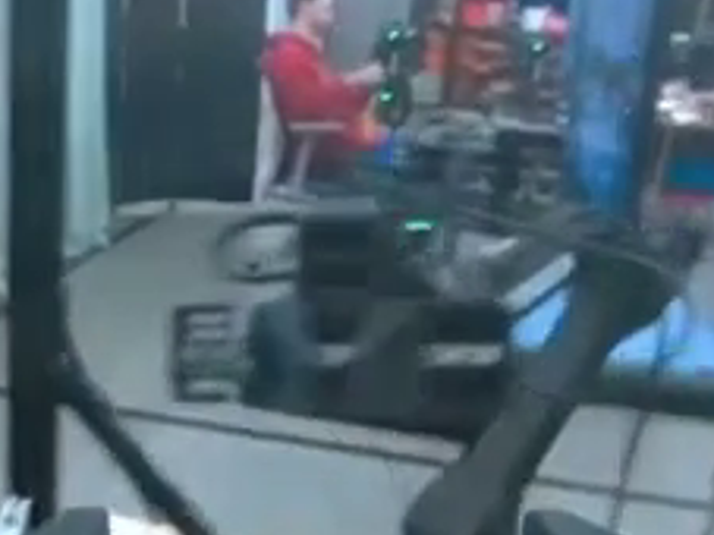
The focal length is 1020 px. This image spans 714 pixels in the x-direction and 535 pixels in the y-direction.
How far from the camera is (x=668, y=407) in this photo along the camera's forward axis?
1217 mm

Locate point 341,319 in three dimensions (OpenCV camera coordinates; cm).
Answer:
(-1.0, 2.9, 56.1)

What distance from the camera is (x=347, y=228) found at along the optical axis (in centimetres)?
57.0

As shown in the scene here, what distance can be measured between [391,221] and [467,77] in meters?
4.093

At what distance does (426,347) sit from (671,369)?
73.5cm

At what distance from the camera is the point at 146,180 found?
4798 millimetres

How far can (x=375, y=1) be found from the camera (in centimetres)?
460.0

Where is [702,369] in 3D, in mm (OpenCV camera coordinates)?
(396, 122, 1236)

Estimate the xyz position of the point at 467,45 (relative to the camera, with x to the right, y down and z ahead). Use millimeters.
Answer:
(446, -932, 4554)

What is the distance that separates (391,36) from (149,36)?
3.563ft

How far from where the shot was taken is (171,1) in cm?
464.3

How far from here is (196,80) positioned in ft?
15.512

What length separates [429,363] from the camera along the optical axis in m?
0.567

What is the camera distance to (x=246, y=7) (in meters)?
4.694

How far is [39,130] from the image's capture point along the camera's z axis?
74.3 cm
